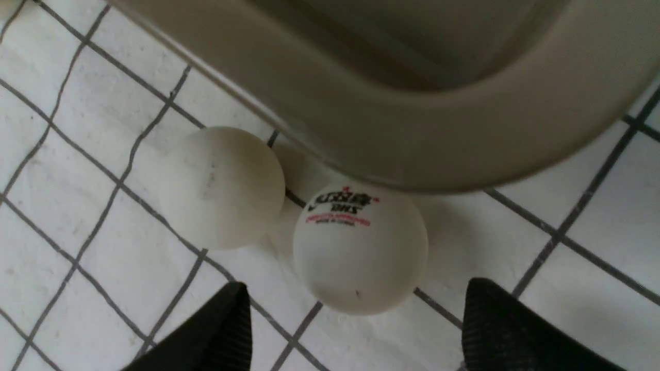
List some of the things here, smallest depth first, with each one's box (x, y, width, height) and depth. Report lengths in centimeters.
- white ping pong ball: [293, 184, 135, 131]; 12.6 cm
- white ping pong ball: [159, 127, 126, 122]; 14.1 cm

